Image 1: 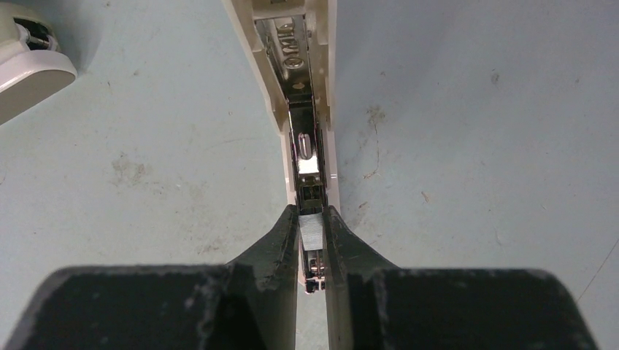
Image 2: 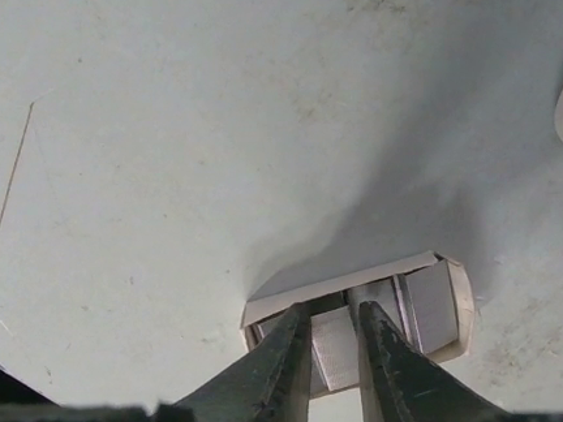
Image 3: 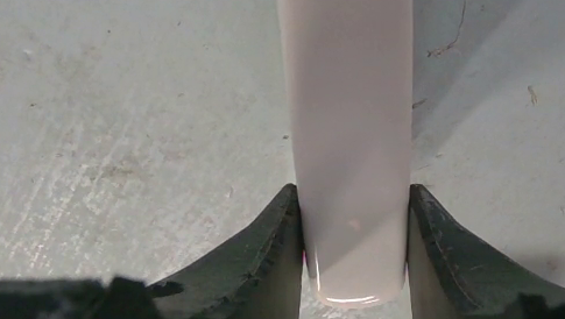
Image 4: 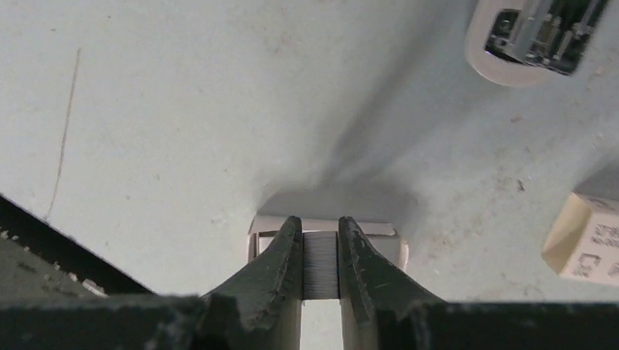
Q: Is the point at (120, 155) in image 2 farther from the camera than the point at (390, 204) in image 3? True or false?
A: True.
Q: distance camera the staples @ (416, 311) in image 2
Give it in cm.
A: About 15 cm.
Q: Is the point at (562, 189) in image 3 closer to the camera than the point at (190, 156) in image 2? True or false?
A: False.
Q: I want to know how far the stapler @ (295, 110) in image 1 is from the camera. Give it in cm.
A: About 13 cm.
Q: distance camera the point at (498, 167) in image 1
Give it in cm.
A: About 18 cm.
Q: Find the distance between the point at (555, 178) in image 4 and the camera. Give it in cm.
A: About 15 cm.
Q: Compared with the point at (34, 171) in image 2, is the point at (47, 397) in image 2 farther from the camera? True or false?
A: True.
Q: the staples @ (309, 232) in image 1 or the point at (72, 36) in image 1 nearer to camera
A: The staples @ (309, 232) in image 1.
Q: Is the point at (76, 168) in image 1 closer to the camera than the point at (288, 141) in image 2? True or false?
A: False.
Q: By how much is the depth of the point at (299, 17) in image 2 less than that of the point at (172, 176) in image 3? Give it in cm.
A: 4 cm.
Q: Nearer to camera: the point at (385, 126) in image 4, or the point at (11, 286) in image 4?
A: The point at (385, 126) in image 4.
